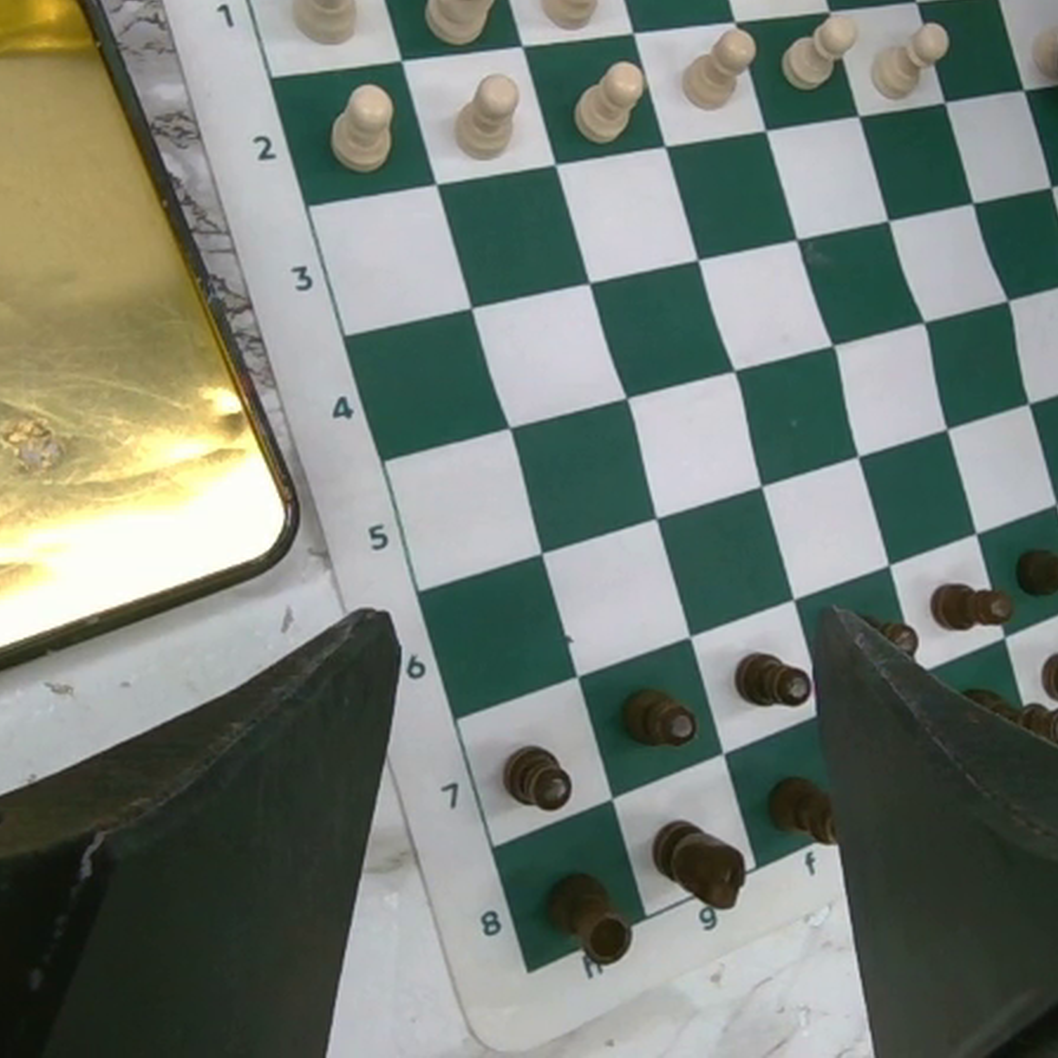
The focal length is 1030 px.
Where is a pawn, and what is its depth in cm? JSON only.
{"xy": [903, 60], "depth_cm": 34.0}
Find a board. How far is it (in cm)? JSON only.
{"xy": [735, 367], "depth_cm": 32.2}
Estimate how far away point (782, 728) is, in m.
0.32
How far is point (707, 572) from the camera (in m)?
0.31
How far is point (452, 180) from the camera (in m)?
0.30
